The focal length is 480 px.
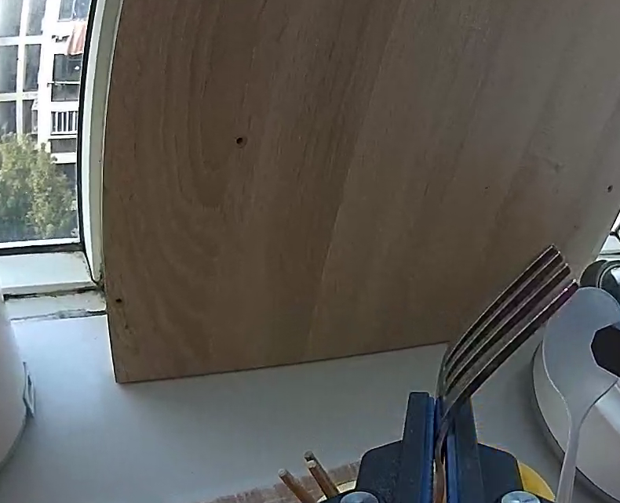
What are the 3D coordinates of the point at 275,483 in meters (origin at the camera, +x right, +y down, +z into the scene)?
(-0.034, 0.175, 0.340)

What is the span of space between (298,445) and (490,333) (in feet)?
0.962

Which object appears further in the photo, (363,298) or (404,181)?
(363,298)

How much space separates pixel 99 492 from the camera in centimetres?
29.8

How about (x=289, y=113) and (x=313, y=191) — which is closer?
(x=289, y=113)

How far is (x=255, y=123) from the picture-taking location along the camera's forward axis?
304mm

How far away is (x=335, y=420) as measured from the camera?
39.9cm

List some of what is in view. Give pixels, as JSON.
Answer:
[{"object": "metal fork", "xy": [497, 332]}]

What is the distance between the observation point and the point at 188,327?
37.2cm

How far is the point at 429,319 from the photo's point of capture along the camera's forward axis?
1.555 feet

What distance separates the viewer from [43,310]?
16.01 inches

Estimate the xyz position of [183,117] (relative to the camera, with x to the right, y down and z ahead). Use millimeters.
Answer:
(-81, -82, 286)

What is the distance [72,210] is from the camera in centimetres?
42.6

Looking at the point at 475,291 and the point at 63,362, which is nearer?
the point at 63,362

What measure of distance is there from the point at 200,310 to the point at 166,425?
9.6cm

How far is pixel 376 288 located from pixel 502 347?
1.028ft

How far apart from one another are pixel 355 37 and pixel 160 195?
160 mm

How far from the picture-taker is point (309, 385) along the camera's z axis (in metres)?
0.424
